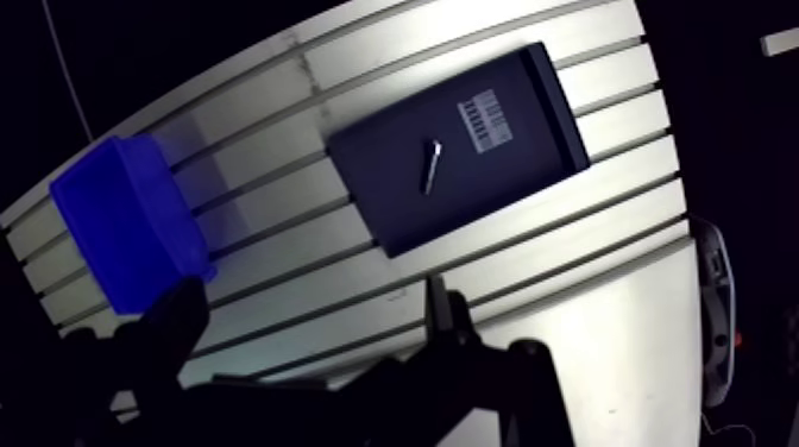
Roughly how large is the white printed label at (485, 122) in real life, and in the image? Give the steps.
Real span ≈ 5.1 cm
Edge pixels: (474, 96), (496, 147)
Apparent span = √((496 - 474)² + (147 - 96)²) = 56 px
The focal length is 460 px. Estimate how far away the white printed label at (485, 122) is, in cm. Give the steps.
Depth = focal length · real span / apparent span = 460 · 5.1 / 56 = 41.9 cm
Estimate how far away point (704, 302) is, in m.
0.466
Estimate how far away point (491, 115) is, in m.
0.402
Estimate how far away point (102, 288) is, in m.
0.385
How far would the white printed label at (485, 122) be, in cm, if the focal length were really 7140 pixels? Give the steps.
Depth = focal length · real span / apparent span = 7140 · 5.1 / 56 = 650.2 cm
